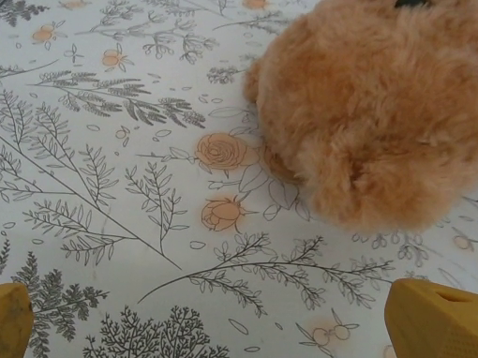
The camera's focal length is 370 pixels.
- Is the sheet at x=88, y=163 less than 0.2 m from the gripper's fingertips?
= yep
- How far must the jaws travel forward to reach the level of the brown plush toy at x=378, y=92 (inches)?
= 2.3
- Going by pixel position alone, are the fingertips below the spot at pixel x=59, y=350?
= nope
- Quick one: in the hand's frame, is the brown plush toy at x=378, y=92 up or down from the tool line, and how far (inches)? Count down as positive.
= -1.5
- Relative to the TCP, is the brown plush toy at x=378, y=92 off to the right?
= yep
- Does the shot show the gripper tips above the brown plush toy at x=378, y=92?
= nope
